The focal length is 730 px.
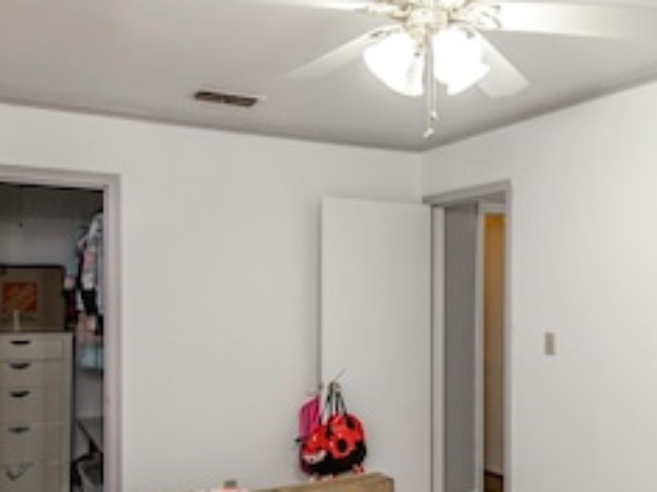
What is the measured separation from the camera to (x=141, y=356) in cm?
397

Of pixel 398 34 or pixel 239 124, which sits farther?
pixel 239 124

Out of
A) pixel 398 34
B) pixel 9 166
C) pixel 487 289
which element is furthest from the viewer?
pixel 487 289

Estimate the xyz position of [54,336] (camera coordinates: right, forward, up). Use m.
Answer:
(-1.78, 5.04, -0.63)

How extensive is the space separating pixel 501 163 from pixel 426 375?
1412mm

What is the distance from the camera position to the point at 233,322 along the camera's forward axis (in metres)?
4.21

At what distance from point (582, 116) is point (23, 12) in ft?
7.69

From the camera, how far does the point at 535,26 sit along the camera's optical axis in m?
1.86

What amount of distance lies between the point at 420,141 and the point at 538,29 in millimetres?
2674

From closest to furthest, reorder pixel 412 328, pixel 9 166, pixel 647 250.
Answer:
1. pixel 647 250
2. pixel 9 166
3. pixel 412 328

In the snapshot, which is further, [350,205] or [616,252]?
[350,205]

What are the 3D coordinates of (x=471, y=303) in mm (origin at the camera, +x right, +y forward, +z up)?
(995, 4922, -407)

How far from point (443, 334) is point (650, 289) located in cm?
181

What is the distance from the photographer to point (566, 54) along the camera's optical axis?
2.87 m

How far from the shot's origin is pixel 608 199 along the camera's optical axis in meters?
3.26

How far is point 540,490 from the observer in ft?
11.6

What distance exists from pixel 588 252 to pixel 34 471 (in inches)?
149

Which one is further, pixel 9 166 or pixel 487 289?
pixel 487 289

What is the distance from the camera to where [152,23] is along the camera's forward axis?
9.02ft

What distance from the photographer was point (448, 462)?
186 inches

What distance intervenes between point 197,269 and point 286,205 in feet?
2.15

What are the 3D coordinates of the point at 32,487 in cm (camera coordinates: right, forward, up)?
(-193, 491, -162)

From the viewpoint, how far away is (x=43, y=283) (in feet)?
17.5
